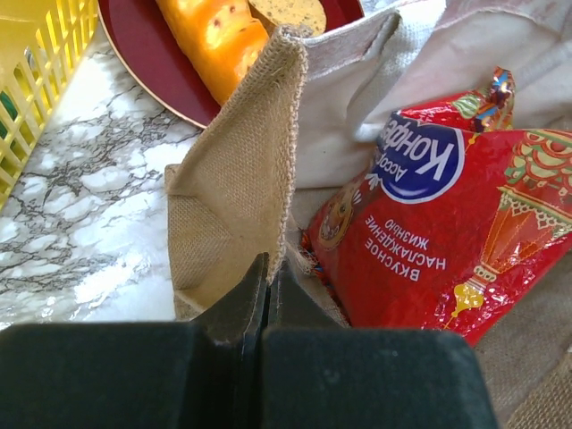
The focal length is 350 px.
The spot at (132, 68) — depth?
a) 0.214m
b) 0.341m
b) 0.341m
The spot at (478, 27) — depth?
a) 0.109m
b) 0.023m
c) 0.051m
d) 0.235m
d) 0.235m
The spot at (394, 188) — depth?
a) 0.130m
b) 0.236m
b) 0.236m
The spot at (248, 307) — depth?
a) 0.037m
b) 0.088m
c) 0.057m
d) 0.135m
b) 0.088m
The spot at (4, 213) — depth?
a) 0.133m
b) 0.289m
b) 0.289m
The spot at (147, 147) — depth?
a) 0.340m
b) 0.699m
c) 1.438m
a) 0.340m
